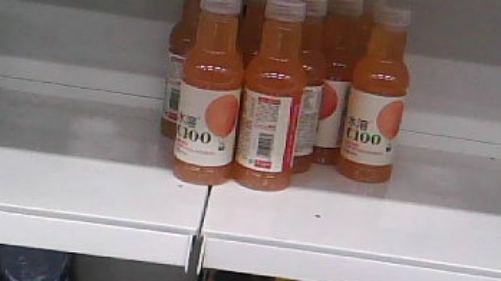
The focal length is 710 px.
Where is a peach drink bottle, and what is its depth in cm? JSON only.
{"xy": [214, 70], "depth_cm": 70.5}
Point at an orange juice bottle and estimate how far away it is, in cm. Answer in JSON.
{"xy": [379, 76], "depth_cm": 78.1}
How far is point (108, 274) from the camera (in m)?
1.06
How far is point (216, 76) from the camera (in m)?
0.70
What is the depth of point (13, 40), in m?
0.93
